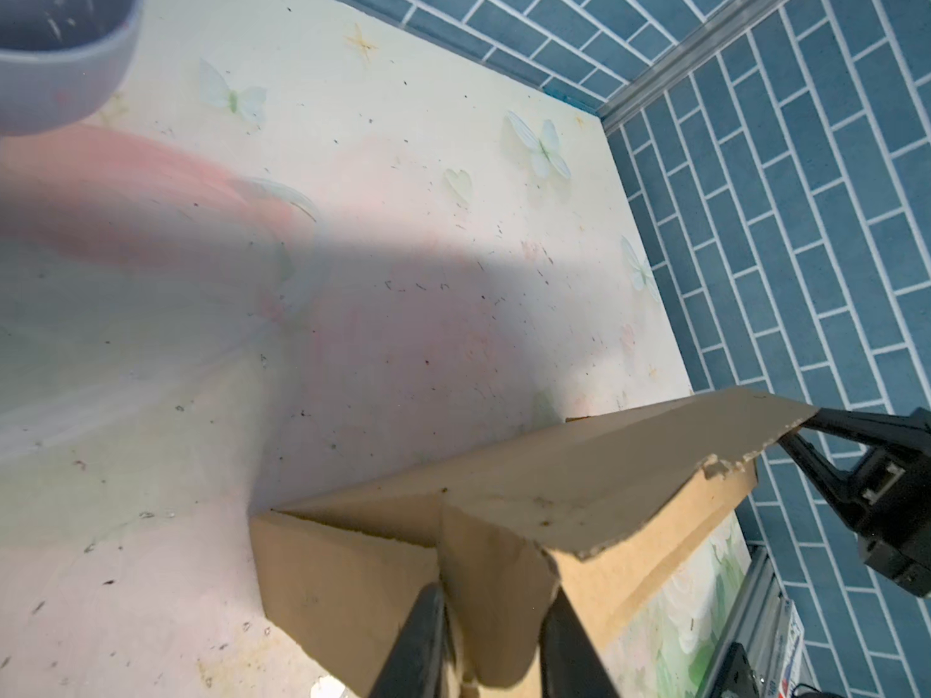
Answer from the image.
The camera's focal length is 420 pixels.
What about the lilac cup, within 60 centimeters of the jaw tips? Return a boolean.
true
